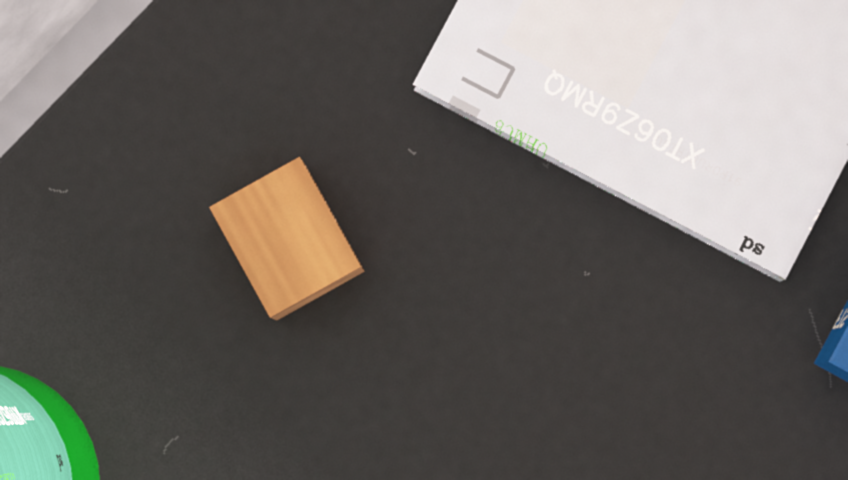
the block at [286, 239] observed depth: 0.563 meters
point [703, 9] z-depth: 0.574 meters
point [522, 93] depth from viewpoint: 0.574 meters
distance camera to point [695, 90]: 0.572 meters
